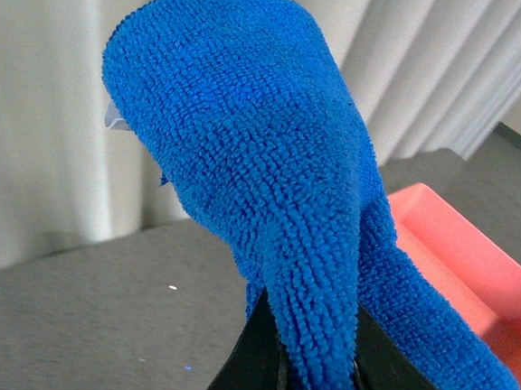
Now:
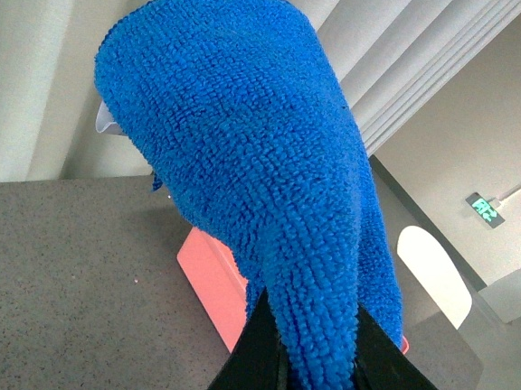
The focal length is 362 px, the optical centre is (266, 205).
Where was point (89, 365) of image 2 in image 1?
hidden
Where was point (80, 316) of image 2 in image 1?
hidden
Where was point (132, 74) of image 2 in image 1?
moved
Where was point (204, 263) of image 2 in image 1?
hidden
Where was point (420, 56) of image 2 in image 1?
out of view
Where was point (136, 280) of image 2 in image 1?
hidden
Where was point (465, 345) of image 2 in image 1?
out of view
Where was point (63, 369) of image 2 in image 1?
hidden
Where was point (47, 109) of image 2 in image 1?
hidden
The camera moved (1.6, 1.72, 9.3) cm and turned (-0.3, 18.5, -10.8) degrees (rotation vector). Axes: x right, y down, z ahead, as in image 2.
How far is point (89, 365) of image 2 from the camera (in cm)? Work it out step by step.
Same point in image 1: hidden, so can't triangulate
Depth: about 37.8 cm
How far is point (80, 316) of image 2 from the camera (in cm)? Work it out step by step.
Same point in image 1: hidden, so can't triangulate
Depth: about 40.7 cm
